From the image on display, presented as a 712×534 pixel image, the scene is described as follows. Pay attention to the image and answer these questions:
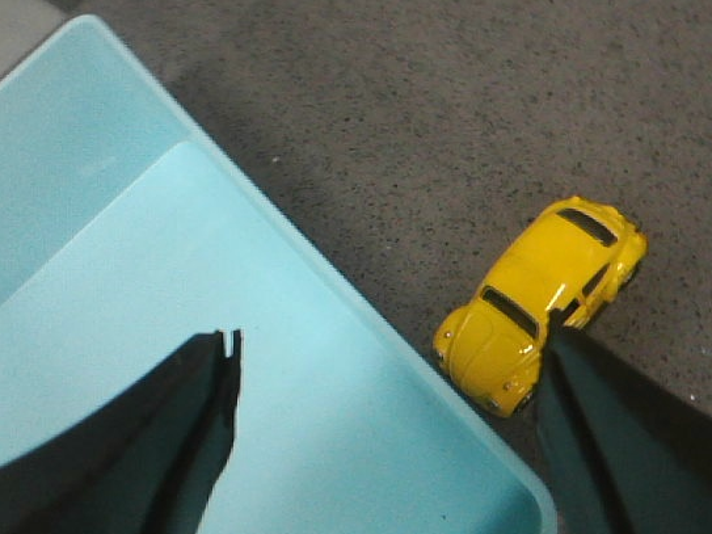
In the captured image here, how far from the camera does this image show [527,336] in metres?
0.26

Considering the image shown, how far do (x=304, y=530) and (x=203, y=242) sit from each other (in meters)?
0.16

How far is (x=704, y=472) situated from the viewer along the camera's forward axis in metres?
0.07

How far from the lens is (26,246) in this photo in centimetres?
38.7

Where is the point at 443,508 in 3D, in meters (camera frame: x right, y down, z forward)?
(0.037, 0.102, 0.281)

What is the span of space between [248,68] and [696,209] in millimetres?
279

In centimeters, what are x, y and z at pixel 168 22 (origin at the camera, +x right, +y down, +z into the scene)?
(-13.5, -17.6, 45.9)

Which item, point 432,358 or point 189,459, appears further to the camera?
point 432,358

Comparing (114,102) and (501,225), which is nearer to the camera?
(501,225)

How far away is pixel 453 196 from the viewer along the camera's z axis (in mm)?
332

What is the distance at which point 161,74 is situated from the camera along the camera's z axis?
44.1 cm

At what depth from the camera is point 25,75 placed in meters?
0.32

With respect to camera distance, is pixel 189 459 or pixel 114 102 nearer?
pixel 189 459

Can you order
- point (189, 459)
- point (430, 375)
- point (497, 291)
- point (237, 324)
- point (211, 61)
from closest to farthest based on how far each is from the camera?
point (189, 459) → point (430, 375) → point (497, 291) → point (237, 324) → point (211, 61)

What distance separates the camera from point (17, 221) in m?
0.37

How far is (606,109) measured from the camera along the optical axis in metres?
0.32

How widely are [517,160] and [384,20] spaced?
136mm

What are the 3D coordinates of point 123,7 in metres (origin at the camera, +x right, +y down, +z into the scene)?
(-0.175, -0.196, 0.482)

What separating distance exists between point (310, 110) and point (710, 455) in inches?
13.43

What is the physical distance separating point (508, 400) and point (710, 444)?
0.637 ft

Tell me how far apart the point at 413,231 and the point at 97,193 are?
198mm

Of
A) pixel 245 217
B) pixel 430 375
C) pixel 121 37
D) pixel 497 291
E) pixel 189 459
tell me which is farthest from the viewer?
pixel 121 37

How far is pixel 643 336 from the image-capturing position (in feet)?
0.91
